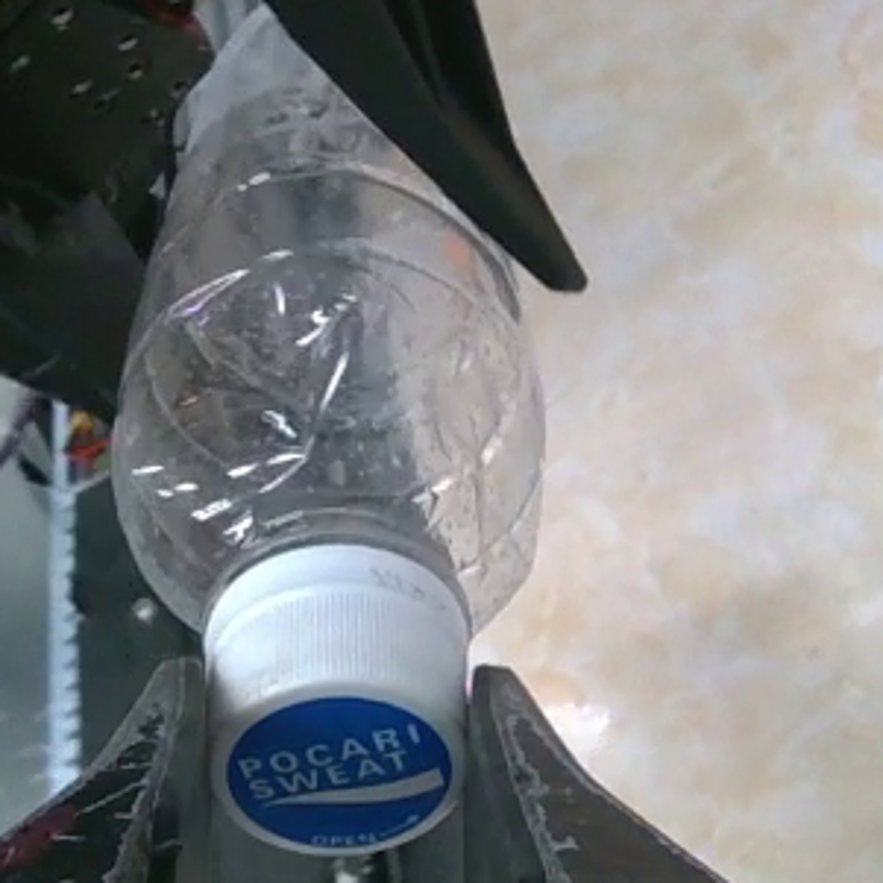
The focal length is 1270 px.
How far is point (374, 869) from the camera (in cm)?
39.6
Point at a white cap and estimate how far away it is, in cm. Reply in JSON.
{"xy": [338, 626], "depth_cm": 13.4}
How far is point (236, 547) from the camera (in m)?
0.156
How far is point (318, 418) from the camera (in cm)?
15.8
